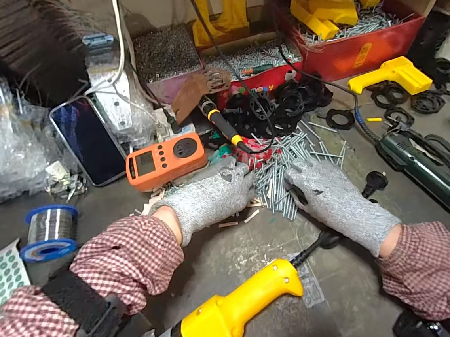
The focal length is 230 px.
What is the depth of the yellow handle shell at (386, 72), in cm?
54.6
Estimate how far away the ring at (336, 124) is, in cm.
49.9
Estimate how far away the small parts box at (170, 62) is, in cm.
54.7
